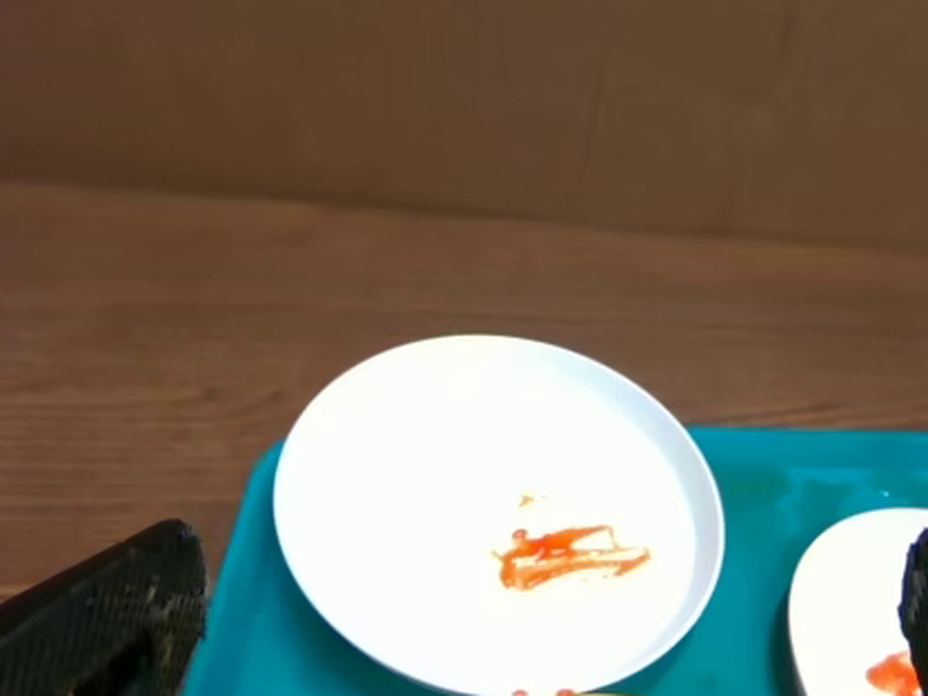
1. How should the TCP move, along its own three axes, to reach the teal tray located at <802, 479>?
0.130 m right; 0.177 m down; 0.229 m forward.
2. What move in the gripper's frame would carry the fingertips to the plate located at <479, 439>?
0.036 m left; 0.140 m down; 0.214 m forward.
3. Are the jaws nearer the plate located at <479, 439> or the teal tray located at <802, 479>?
The plate.
